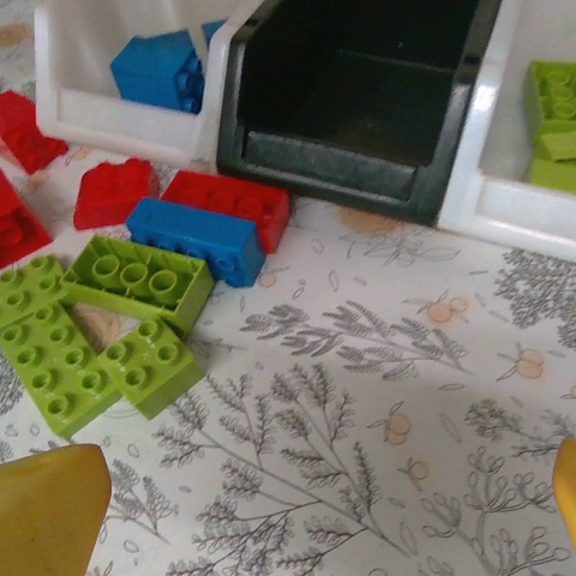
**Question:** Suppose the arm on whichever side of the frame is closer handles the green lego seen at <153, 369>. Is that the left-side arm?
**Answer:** yes

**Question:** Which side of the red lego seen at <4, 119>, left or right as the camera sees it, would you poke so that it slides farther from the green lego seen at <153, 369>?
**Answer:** right

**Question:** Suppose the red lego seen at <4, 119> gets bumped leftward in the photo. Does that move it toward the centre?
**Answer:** no

